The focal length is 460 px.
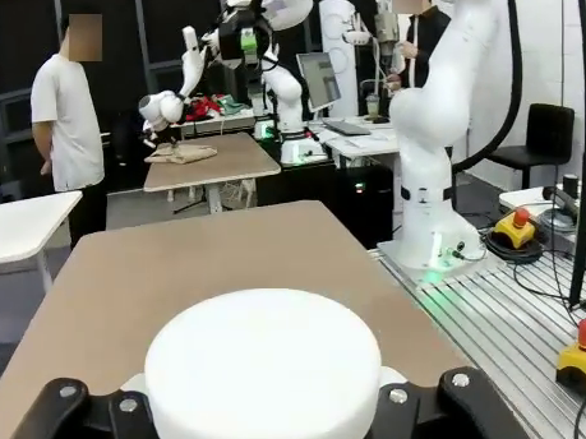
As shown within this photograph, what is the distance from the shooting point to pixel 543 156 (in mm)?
2629

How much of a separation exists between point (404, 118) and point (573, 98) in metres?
2.35

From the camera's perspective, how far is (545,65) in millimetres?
2766

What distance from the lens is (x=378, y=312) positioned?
0.63 meters

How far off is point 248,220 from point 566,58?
8.643 ft

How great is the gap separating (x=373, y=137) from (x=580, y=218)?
168.2 centimetres

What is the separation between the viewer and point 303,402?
0.280 feet

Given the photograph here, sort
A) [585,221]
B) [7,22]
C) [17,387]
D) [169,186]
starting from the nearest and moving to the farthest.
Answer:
[17,387] < [585,221] < [169,186] < [7,22]

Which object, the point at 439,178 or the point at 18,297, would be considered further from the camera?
the point at 18,297

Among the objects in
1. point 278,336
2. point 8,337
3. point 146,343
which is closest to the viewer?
point 278,336

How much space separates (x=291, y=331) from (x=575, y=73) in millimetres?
3155

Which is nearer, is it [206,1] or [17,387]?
[17,387]

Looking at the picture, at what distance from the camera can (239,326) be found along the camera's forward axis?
10.6cm

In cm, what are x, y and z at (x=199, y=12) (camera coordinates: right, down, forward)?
(-103.4, -235.2, 480.8)

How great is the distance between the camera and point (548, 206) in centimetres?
114.0

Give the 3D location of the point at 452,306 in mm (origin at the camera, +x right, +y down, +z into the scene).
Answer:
(314, 171, 863)

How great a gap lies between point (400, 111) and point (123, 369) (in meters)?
0.73

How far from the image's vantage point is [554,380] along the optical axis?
62.1cm

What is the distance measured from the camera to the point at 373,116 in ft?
10.13

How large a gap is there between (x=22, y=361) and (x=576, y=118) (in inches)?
123.08

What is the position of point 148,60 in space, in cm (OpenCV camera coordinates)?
(-162.3, -180.8, 486.5)

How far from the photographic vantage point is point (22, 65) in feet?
14.20
